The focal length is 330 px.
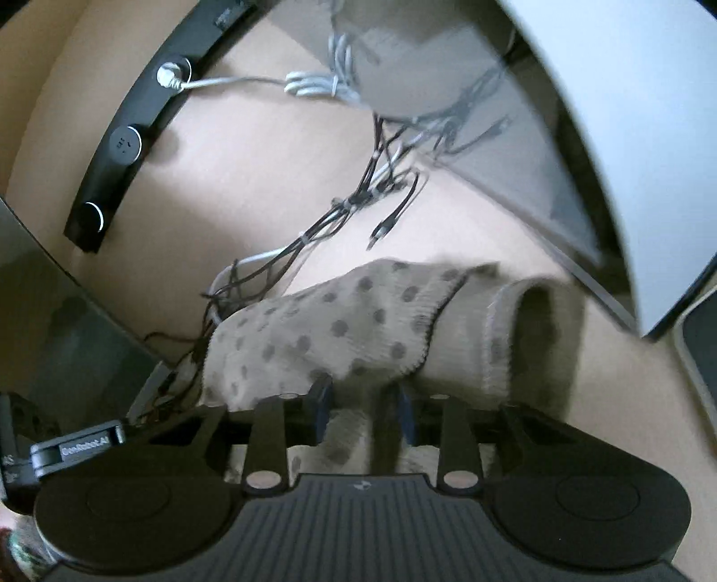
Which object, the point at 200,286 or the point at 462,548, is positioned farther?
the point at 200,286

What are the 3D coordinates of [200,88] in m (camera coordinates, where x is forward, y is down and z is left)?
(0.294, -0.247, 0.188)

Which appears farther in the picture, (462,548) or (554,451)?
(554,451)

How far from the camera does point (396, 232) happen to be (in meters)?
0.32

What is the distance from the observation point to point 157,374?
37.3cm

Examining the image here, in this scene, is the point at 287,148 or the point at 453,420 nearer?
the point at 453,420

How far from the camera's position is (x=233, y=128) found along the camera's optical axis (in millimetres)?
331

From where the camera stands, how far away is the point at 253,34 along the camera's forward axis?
261 millimetres

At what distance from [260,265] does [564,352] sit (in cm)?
40.3

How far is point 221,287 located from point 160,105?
0.28 meters

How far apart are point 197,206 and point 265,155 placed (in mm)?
118

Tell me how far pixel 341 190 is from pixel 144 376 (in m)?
0.36

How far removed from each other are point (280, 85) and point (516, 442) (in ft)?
1.26

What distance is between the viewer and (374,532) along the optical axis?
0.04m

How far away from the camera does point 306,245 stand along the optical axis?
1.424ft

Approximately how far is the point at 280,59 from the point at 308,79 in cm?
4.7

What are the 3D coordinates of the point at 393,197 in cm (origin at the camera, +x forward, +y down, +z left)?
(34.9, -11.4, -3.2)

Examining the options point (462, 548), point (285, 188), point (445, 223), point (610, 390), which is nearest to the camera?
point (462, 548)

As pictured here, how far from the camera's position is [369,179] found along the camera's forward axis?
38.1 centimetres

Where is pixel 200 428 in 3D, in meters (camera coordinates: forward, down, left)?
(0.072, 0.031, 0.041)

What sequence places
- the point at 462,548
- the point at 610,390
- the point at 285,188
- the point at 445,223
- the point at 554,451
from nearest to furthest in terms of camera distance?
the point at 462,548
the point at 554,451
the point at 610,390
the point at 445,223
the point at 285,188

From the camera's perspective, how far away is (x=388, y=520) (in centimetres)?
4.6

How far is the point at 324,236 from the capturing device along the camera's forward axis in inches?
16.58
